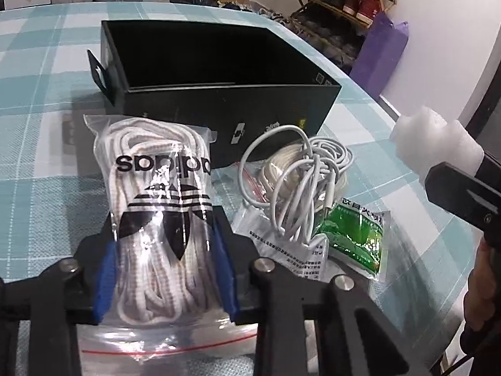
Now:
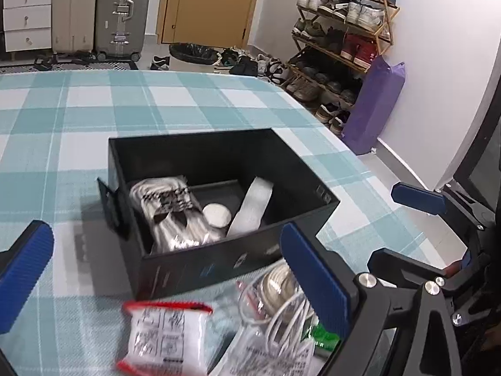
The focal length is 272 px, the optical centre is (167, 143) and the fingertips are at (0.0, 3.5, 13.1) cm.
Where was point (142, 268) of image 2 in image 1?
[126, 104]
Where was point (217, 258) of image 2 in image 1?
[212, 124]
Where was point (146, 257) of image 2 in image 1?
[131, 91]
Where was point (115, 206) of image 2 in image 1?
[105, 77]
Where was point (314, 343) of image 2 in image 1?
[327, 241]
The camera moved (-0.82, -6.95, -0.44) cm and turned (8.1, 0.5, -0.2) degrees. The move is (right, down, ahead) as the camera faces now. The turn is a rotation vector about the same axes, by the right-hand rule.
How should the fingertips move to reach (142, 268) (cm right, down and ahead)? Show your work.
Match in image 1: (126, 104)
Lens distortion: too large to triangulate
Estimated depth ≈ 14.4 cm
Right of the camera ≈ -1.4 cm
Down from the camera ≈ 7.2 cm
From the fingertips = (right, down, depth) - fingertips = (-1.4, 7.2, 14.4) - (0.0, 3.5, 13.1) = (-1.4, 3.7, 1.3) cm
Between the fingers? no
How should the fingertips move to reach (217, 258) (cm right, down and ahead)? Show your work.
Match in image 1: (212, 124)
Lens distortion: too large to triangulate
Estimated depth ≈ 16.6 cm
Right of the camera ≈ 3.3 cm
Down from the camera ≈ 7.6 cm
From the fingertips = (right, down, depth) - fingertips = (3.3, 7.6, 16.6) - (0.0, 3.5, 13.1) = (3.3, 4.1, 3.5) cm
Between the fingers? no
